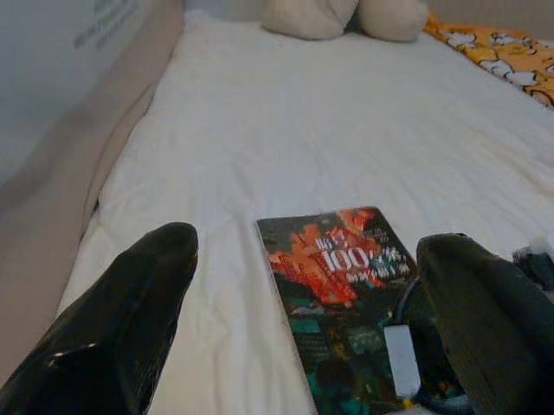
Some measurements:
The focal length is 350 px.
The estimated depth of the surface at (516, 45) from the camera is 110.8 cm.
The range from the camera to the surface at (487, 263) is 7.6 cm.
The direct distance between the surface at (431, 51) and the surface at (297, 212) works out to 86.7 cm.
Comparing the surface at (333, 120) with the surface at (297, 212), the object at greater depth is the surface at (333, 120).
In this image, the depth of the surface at (252, 279) is roughly 33.3 cm.
In camera coordinates, the surface at (454, 75) has a depth of 86.7 cm.
As far as I can tell, the surface at (431, 51) is 101.8 cm from the camera.
